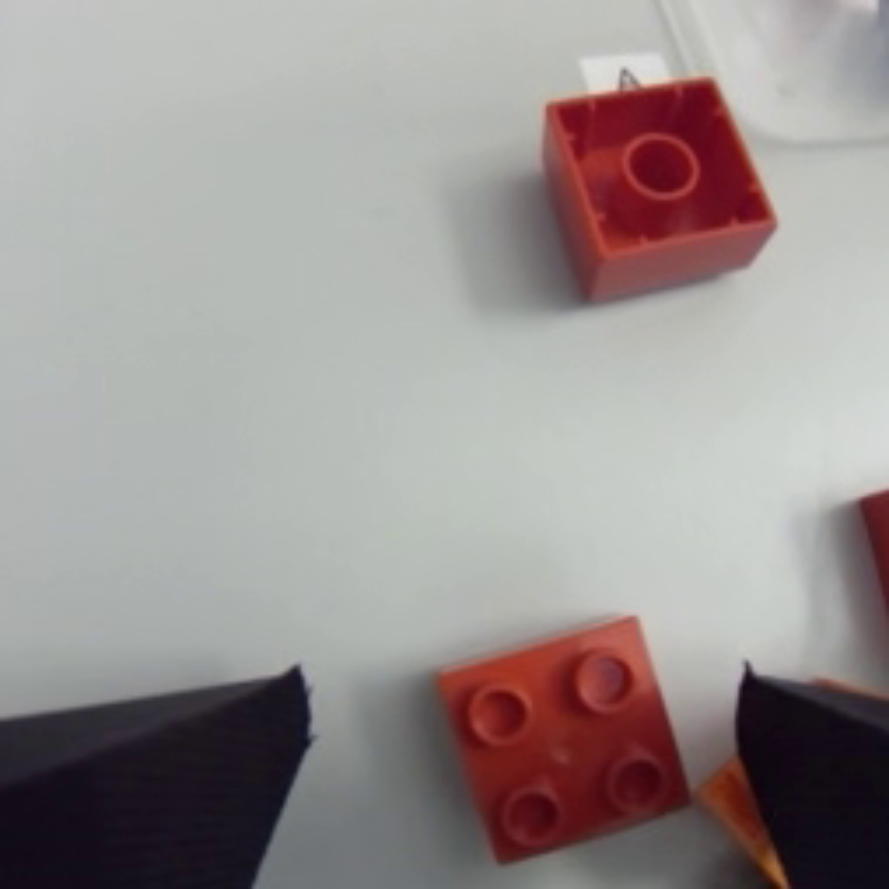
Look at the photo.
the red brick at (x=561, y=740) span across	3.0cm
estimated depth of the red brick at (x=561, y=740)	11.2cm
